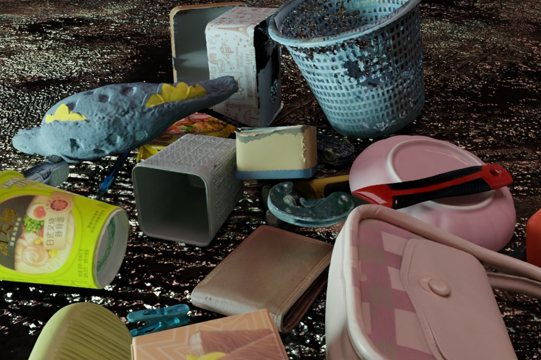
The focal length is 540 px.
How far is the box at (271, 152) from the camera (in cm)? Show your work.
Edges: (236, 153), (316, 151)
Real size ≈ 9.6 cm
Size in the image = sqrt((316 - 236)^2 + (153 - 151)^2) = 80 px
Depth = focal length * real size / size in the image = 540 * 9.6 / 80 = 64.8 cm
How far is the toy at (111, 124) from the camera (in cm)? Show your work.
Edges: (14, 146), (238, 85)
Real size ≈ 31.4 cm
Size in the image = sqrt((238 - 14)^2 + (146 - 85)^2) = 232 px
Depth = focal length * real size / size in the image = 540 * 31.4 / 232 = 73.1 cm
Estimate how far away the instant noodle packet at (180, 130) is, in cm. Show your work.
Edges: (136, 155), (235, 127)
Real size ≈ 14.8 cm
Size in the image = sqrt((235 - 136)^2 + (155 - 127)^2) = 103 px
Depth = focal length * real size / size in the image = 540 * 14.8 / 103 = 77.6 cm
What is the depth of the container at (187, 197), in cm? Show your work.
Edges: (188, 133), (188, 244)
Real size ≈ 12.8 cm
Size in the image = 244 - 133 = 111 px
Depth = focal length * real size / size in the image = 540 * 12.8 / 111 = 62.3 cm
